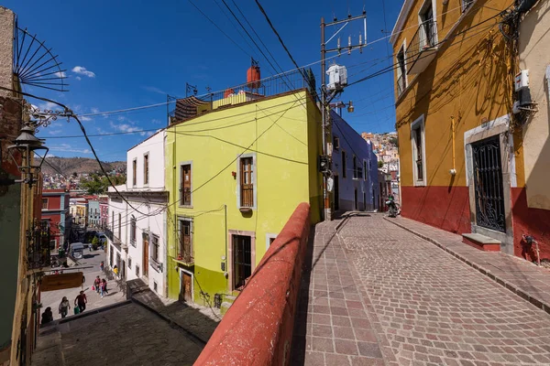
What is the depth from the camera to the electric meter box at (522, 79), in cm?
444.5
